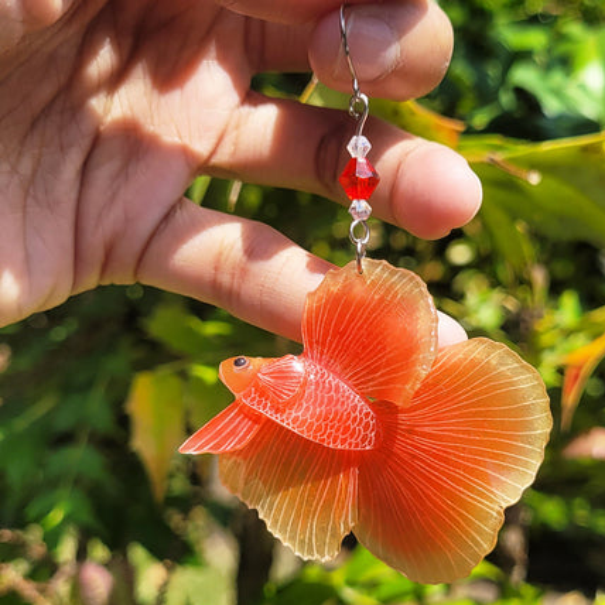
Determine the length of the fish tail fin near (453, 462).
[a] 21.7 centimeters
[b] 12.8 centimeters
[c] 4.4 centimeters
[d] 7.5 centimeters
c
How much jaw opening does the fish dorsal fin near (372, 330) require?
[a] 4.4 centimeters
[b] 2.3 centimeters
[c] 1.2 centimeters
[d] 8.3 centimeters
b
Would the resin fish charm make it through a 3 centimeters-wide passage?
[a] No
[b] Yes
a
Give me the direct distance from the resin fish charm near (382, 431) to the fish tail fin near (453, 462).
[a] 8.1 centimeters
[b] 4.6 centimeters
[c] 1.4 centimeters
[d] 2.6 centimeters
c
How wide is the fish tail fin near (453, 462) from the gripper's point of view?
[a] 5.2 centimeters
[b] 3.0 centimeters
b
